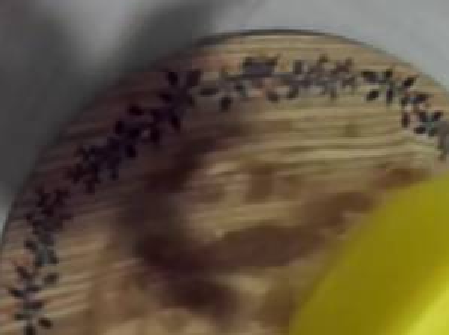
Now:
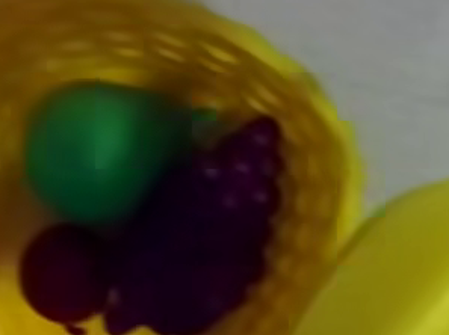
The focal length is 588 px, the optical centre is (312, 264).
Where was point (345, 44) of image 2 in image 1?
out of view
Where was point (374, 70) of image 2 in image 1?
out of view
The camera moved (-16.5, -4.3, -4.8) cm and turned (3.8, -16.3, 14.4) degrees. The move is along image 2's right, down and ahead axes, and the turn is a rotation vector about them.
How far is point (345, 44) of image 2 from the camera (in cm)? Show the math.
Same point in image 1: out of view, so can't triangulate
Depth by eye ≈ 30.8 cm
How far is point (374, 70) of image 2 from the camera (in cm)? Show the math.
Same point in image 1: out of view, so can't triangulate
Depth by eye ≈ 31.1 cm
